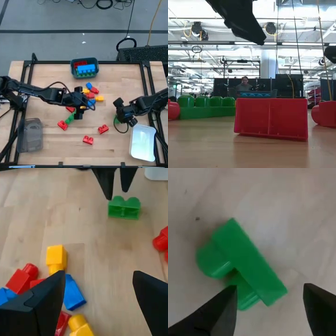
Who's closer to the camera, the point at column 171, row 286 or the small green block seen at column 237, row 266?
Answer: The small green block seen at column 237, row 266
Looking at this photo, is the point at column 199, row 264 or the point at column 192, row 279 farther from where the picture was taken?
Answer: The point at column 192, row 279
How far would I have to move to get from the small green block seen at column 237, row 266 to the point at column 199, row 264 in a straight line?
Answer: Approx. 2.6 cm
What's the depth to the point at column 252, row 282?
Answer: Approx. 11.9 cm
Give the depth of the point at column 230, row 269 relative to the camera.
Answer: Approx. 12.4 cm
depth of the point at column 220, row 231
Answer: Approx. 11.5 cm
